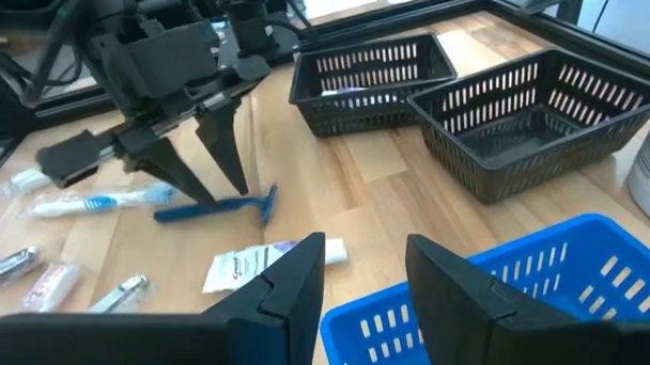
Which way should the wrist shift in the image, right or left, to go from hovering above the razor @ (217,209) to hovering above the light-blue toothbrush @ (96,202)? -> left
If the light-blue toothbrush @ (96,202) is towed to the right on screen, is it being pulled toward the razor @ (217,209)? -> yes
